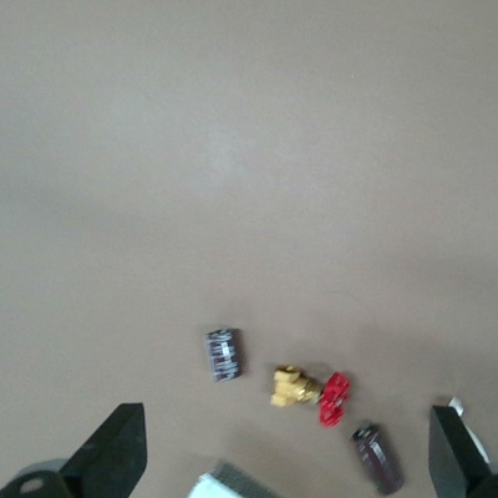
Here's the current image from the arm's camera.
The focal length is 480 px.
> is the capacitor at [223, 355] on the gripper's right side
No.
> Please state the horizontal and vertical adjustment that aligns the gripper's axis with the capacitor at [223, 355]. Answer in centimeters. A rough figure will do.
8 to the left / 7 down
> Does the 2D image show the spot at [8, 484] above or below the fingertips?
Below.
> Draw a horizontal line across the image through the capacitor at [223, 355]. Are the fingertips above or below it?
Below.
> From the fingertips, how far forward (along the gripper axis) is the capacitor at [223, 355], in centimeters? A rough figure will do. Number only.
31
